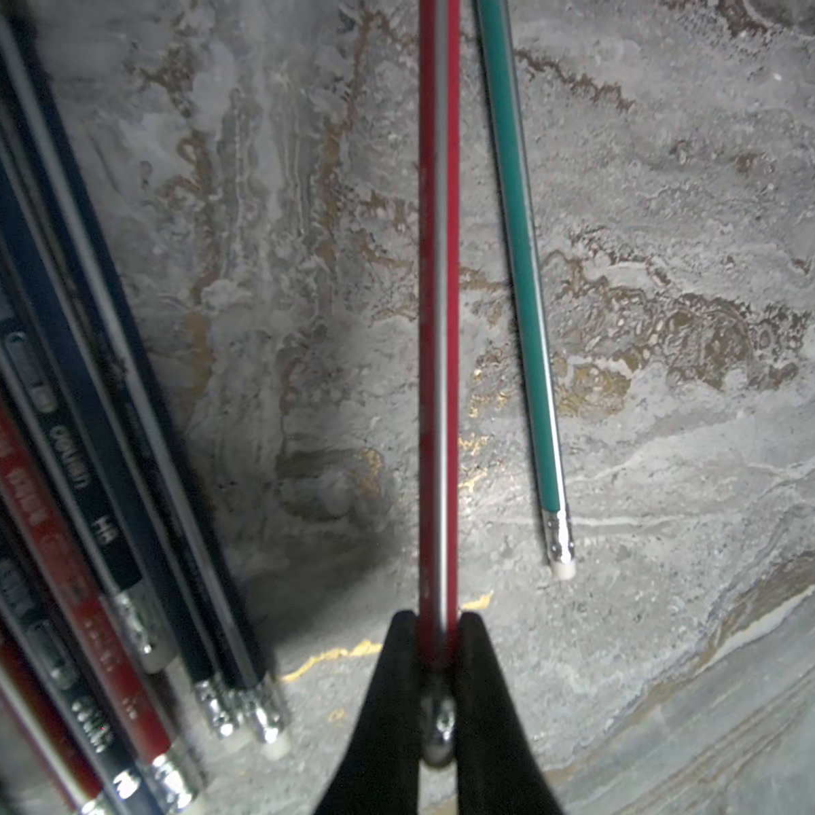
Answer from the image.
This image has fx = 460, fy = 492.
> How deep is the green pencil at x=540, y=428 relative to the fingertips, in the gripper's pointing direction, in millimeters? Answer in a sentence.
Depth-wise, along the approach, the green pencil at x=540, y=428 lies in front of the fingers by 43 millimeters.
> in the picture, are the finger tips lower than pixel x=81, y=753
No.
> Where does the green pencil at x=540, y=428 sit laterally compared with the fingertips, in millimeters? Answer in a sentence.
Relative to the jaws, the side-to-side position of the green pencil at x=540, y=428 is 26 millimeters to the right.
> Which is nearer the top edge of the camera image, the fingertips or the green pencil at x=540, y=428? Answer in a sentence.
The green pencil at x=540, y=428 is nearer the top of the camera image than the fingertips.
